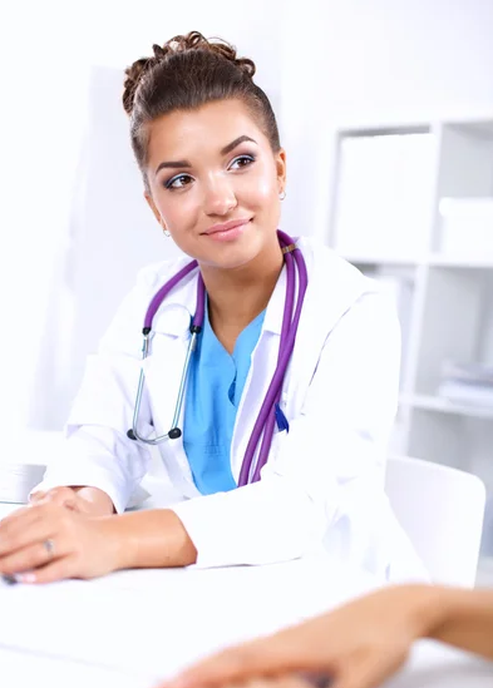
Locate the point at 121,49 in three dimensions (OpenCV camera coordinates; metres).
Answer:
(-0.53, -1.24, 3.99)

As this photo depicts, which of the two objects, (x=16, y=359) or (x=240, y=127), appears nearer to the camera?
(x=240, y=127)

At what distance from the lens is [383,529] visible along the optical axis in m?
1.29

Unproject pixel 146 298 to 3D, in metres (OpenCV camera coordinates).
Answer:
(-0.17, -0.08, 1.58)

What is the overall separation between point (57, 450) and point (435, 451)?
175cm

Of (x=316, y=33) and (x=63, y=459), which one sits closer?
(x=63, y=459)

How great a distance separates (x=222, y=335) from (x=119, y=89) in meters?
2.27

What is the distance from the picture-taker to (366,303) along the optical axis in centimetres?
135

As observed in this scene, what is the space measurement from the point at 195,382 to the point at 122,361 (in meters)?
0.13

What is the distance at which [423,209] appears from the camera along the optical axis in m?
3.10

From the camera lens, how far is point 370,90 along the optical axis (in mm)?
4003

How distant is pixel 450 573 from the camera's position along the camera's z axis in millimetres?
1364

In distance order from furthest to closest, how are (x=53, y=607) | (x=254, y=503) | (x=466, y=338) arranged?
1. (x=466, y=338)
2. (x=254, y=503)
3. (x=53, y=607)

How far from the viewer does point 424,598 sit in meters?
0.72

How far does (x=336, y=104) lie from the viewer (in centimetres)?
416

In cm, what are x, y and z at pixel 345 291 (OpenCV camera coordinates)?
(14, -8, 136)

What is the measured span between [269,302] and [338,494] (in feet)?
1.21

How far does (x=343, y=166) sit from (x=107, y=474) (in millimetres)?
2265

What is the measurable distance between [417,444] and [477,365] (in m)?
0.38

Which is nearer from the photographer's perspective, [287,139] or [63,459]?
[63,459]

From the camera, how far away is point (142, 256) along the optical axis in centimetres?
359

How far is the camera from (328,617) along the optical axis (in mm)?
697

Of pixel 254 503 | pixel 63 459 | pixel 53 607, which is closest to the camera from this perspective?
pixel 53 607
